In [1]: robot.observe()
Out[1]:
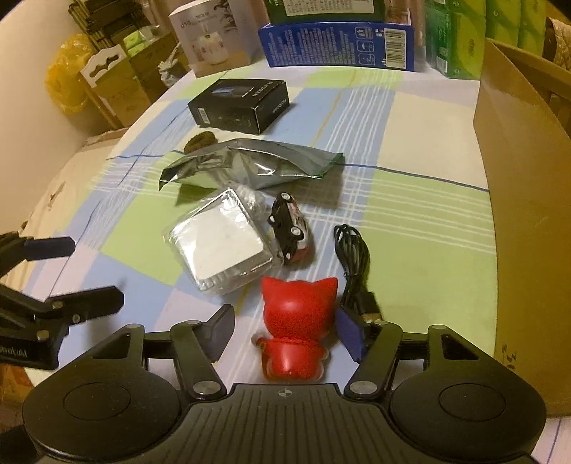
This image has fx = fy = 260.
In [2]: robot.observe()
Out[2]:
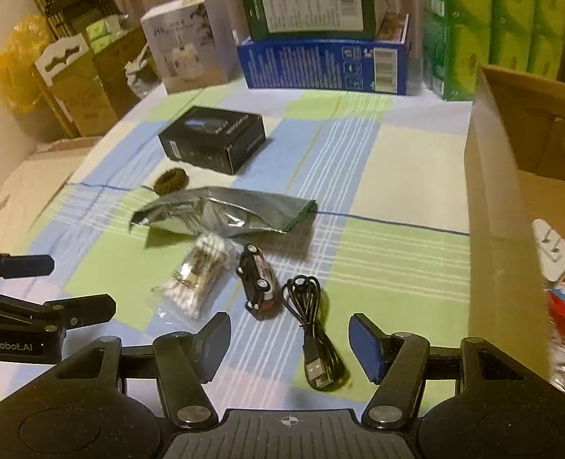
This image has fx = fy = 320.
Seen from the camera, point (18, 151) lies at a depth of 127.6 centimeters.
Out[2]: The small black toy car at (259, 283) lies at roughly 25.9 centimeters from the camera.
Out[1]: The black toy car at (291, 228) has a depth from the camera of 20.4 centimeters.
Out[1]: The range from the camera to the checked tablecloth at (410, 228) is 21.2 centimeters.
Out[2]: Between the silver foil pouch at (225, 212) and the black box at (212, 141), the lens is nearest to the silver foil pouch.
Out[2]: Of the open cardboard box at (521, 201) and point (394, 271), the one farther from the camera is point (394, 271).
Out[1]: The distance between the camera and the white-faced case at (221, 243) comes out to 19.4 centimeters.
